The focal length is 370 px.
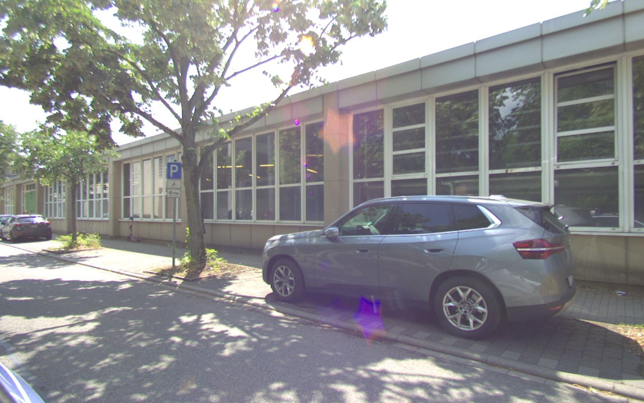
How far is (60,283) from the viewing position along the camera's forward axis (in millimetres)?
7870

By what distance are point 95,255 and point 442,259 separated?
13479mm

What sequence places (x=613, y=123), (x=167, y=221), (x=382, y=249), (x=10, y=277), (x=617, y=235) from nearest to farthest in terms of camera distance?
(x=382, y=249) → (x=617, y=235) → (x=613, y=123) → (x=10, y=277) → (x=167, y=221)

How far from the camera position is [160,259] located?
1163 cm

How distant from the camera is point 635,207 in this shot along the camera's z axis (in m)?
6.45

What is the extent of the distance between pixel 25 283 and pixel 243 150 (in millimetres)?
9026

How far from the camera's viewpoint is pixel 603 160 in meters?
6.76

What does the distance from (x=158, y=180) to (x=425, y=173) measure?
44.5 ft

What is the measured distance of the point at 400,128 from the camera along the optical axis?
932 centimetres

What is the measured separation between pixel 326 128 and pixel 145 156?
447 inches

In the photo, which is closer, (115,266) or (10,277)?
(10,277)

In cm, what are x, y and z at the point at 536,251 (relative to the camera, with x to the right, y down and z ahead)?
(224, 51, 388)

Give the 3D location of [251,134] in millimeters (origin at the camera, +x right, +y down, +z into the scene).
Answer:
(-2469, -2287, 12737)

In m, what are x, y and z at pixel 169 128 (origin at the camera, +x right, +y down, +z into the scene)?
(-3.94, -1.84, 9.34)

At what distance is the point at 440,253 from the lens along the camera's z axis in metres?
4.40

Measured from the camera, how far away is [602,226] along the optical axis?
663 cm

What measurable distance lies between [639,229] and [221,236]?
38.9 ft

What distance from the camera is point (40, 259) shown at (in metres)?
12.8

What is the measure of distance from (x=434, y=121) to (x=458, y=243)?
16.7 ft

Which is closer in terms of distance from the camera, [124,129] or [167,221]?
[124,129]

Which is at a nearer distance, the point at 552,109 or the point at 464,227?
the point at 464,227

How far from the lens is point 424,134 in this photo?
8788mm

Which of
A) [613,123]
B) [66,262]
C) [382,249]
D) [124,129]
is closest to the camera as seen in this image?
[382,249]
